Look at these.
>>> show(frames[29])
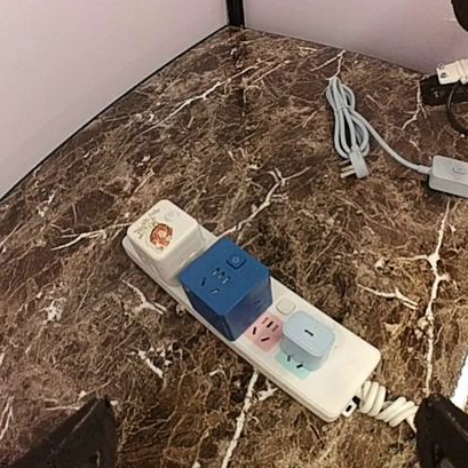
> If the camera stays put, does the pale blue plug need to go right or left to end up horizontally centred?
left
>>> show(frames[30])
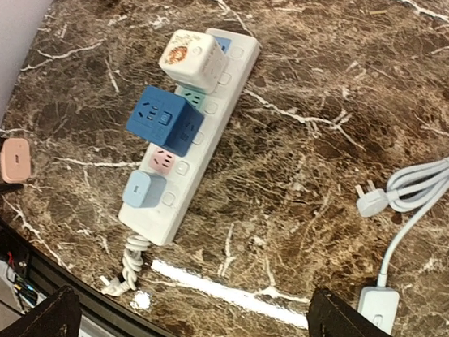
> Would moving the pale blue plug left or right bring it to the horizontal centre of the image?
right
